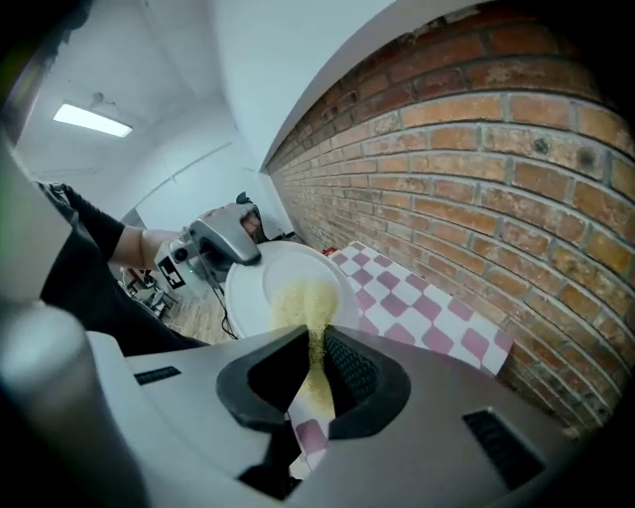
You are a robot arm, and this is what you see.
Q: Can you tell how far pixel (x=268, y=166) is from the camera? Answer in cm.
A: 211
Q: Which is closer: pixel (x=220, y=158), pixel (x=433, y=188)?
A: pixel (x=433, y=188)
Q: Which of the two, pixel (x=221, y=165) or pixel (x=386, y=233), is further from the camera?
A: pixel (x=221, y=165)
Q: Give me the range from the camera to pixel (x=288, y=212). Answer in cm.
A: 262
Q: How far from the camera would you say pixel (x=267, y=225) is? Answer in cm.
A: 289
